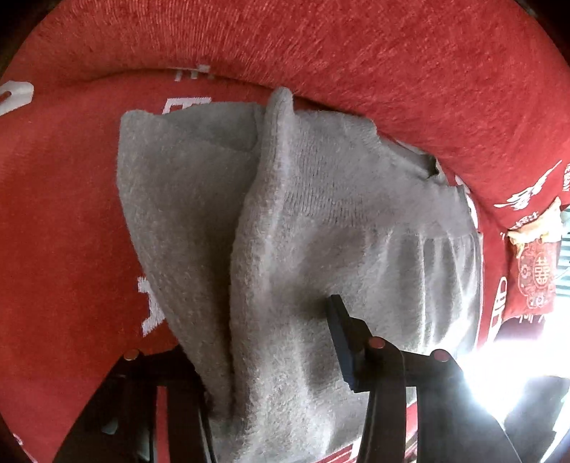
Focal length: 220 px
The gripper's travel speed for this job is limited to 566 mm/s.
**Question:** Quick check: how far is the spot at 203,289 from the small grey knit garment at pixel 321,220 (mm)?
**Answer:** 79

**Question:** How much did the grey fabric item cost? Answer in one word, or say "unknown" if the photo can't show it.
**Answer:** Unknown

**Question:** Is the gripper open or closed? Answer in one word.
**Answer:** Open

**Question:** camera to the spot at 252,303 distance pls
Measure in mm.
**Answer:** 97

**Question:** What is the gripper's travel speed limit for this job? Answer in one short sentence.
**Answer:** The travel speed limit is 566 mm/s.

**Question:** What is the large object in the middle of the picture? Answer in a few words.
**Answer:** A grey knit fabric item

